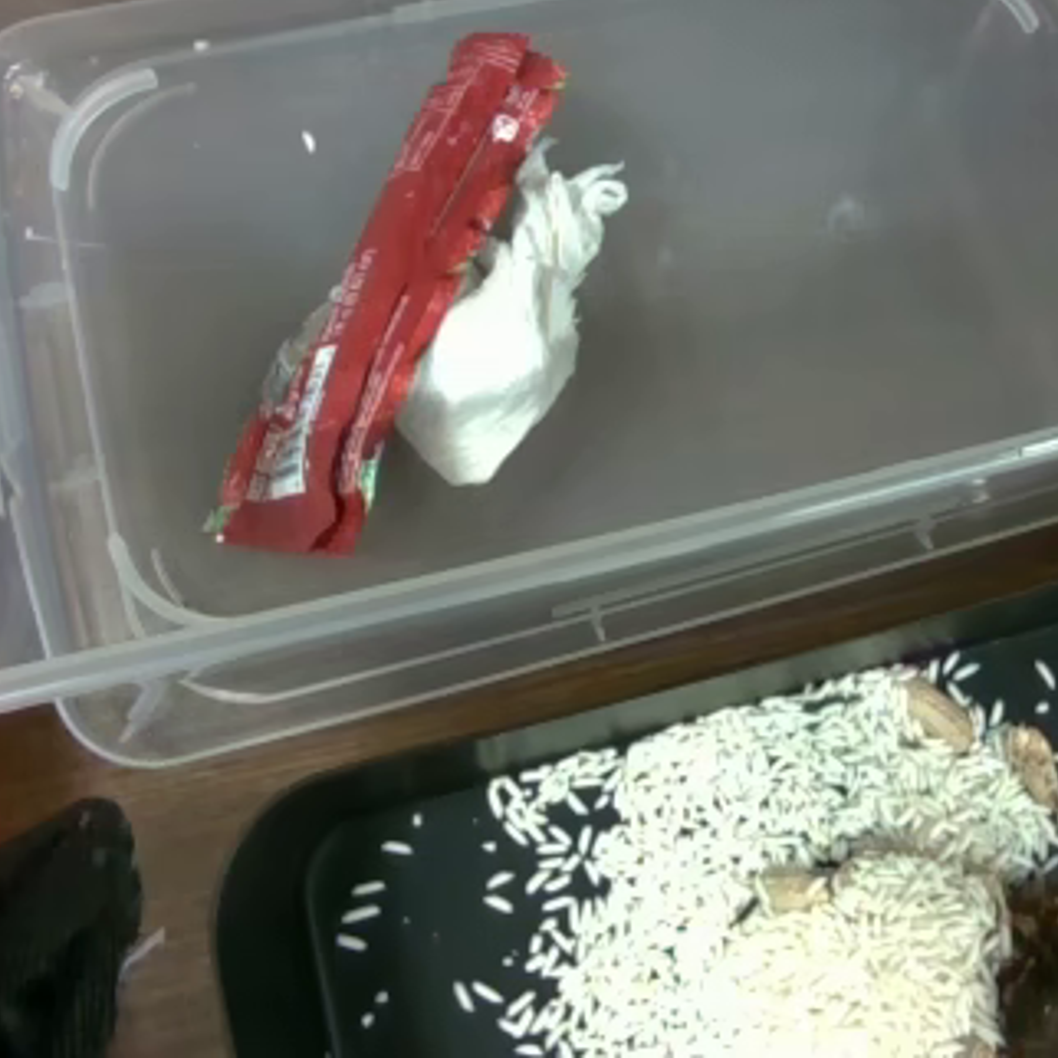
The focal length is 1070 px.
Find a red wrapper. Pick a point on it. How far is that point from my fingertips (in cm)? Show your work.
Where the fingertips would meet: at (645, 854), depth ≈ 9.5 cm
Red wrapper: at (297, 487), depth ≈ 21.1 cm
Forward = object depth − fingertip depth = 21.1 − 9.5 = 11.6 cm
Right of the fingertips ≈ -6.9 cm
Down from the fingertips ≈ -3.0 cm
Total distance = √(forward² + right² + down²) = √(11.6² + (-6.9)² + (-3.0)²) = 13.8 cm
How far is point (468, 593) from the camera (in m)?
0.16
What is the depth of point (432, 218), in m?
0.23
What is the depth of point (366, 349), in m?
0.22
